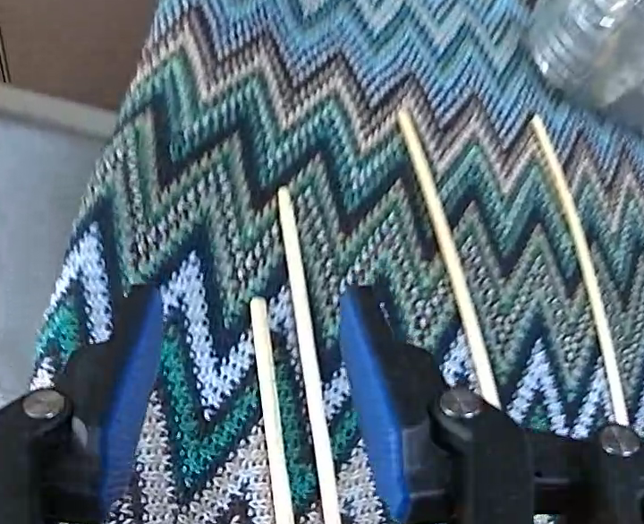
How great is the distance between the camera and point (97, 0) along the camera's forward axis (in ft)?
1.635

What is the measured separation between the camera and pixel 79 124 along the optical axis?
0.702m

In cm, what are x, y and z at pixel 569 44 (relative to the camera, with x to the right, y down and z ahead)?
(16.6, -13.3, 31.3)

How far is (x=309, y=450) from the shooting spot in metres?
0.208

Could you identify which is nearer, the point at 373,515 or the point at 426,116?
the point at 373,515

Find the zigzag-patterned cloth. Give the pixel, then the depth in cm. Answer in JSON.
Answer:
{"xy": [351, 55], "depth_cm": 29.2}

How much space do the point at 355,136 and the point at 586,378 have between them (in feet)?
0.576

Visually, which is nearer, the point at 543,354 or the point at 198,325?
the point at 198,325

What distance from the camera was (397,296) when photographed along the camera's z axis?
0.246 metres

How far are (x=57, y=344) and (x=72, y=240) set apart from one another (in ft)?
0.147

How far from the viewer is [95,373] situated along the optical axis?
0.088 meters

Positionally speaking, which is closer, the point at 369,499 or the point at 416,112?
the point at 369,499

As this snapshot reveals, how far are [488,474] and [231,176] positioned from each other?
0.195 metres

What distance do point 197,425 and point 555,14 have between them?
1.061 feet

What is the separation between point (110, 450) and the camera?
7.6cm

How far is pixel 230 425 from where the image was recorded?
202mm

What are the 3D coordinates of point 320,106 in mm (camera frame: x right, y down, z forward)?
(0, -79, 272)

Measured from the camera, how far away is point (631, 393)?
0.265 metres
